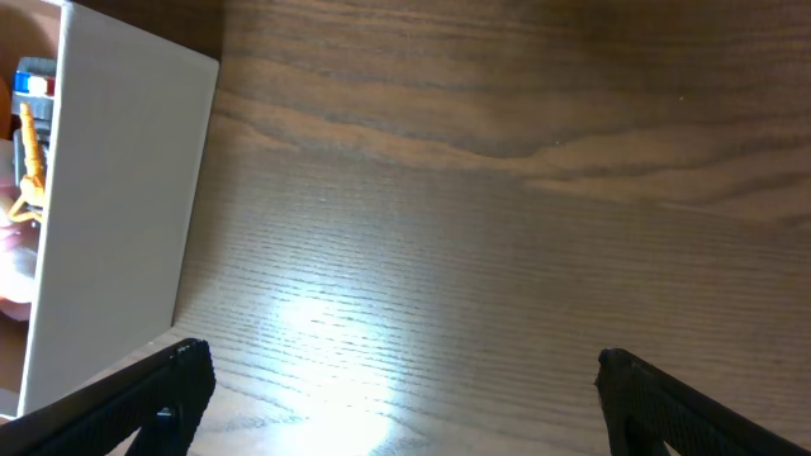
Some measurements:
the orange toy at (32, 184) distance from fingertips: 0.214 m.
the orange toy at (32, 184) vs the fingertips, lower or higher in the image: Higher.
